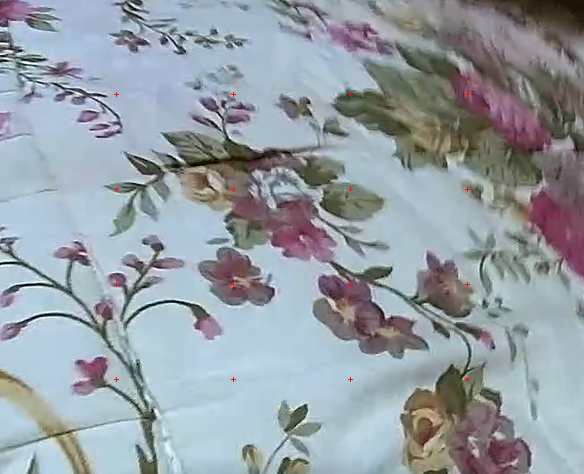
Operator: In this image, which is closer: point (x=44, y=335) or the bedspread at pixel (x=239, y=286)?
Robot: point (x=44, y=335)
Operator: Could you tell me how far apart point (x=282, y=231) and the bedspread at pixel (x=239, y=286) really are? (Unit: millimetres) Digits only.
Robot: 26
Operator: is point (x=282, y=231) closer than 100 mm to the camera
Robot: no
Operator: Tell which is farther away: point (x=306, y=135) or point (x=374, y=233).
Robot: point (x=306, y=135)
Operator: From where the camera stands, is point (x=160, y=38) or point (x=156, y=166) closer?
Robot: point (x=156, y=166)
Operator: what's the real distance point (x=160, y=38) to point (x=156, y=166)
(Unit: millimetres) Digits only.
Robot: 99
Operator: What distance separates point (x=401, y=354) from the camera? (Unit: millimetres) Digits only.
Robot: 133
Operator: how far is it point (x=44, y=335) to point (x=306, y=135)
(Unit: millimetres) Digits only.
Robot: 119
